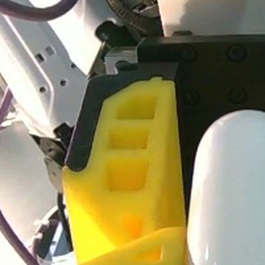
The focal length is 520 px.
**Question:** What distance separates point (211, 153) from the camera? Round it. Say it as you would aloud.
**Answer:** nine centimetres

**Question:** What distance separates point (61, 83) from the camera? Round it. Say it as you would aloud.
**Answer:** forty-six centimetres

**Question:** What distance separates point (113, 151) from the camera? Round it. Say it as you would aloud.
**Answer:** fourteen centimetres

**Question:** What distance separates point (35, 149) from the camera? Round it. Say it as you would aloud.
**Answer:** seventy-nine centimetres

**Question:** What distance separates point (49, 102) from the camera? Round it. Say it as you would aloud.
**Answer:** forty-five centimetres

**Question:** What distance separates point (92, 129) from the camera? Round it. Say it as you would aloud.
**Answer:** fourteen centimetres

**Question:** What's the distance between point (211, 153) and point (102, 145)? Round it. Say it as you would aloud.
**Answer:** five centimetres

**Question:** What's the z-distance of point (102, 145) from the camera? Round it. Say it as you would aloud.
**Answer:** fourteen centimetres

